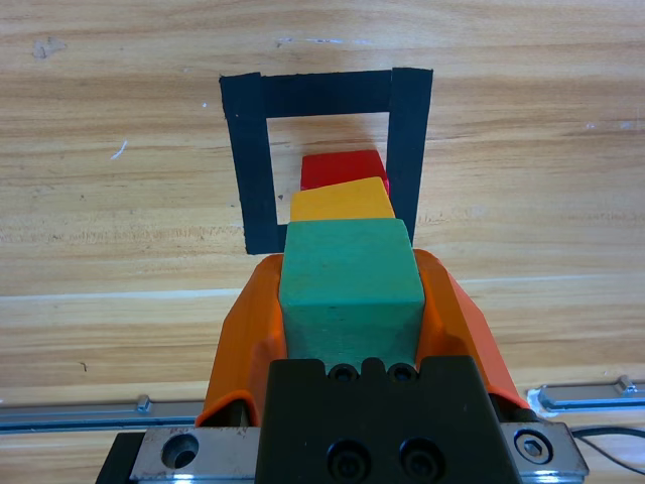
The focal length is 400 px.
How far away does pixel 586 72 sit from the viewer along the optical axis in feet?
0.63

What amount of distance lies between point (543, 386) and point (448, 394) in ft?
1.03

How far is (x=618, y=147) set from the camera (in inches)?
8.37

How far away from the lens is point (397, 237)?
0.12m

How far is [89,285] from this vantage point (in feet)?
0.84

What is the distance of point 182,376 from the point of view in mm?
307

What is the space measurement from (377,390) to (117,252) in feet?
0.72

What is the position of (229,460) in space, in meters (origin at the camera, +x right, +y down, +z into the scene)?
(-0.016, 0.038, 0.070)

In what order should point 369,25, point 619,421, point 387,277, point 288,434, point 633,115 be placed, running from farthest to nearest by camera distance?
point 619,421 → point 633,115 → point 369,25 → point 387,277 → point 288,434

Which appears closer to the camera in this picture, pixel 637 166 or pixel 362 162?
pixel 362 162

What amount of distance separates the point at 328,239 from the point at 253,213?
0.11 metres

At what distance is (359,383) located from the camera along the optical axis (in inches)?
2.86

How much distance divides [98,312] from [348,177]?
200 millimetres

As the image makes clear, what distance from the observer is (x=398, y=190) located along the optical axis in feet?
0.73

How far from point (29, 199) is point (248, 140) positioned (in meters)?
0.13

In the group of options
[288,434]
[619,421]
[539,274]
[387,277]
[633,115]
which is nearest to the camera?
[288,434]

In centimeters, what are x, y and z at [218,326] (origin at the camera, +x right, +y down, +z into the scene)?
(-7.3, 5.7, 27.8)

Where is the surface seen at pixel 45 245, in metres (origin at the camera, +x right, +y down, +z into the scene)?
(-0.168, 0.000, 0.239)

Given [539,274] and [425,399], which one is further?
[539,274]

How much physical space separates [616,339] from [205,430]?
1.084 feet

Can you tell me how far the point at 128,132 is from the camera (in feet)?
0.67

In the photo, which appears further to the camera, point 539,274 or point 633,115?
point 539,274

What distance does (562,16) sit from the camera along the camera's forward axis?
178 millimetres
